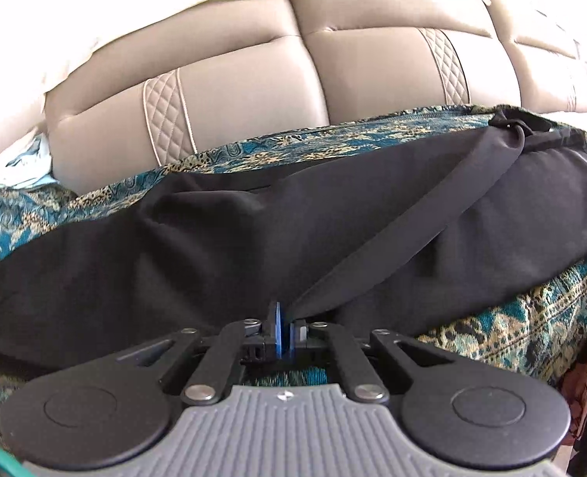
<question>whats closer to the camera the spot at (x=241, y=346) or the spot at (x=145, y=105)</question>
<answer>It looks like the spot at (x=241, y=346) is nearer.</answer>
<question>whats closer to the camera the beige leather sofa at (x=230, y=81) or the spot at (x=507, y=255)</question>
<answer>It looks like the spot at (x=507, y=255) is nearer.</answer>
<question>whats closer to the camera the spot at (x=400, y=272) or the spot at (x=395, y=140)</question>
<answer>It looks like the spot at (x=400, y=272) is nearer.</answer>
